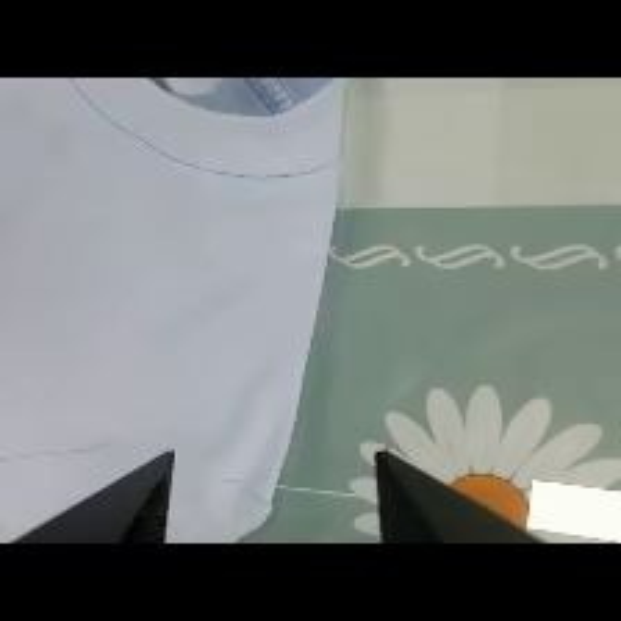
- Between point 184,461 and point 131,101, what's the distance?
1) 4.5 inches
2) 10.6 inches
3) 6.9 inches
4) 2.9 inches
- 3
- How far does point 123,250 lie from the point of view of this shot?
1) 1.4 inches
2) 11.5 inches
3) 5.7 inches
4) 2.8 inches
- 2
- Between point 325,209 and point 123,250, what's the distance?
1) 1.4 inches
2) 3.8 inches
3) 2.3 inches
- 2
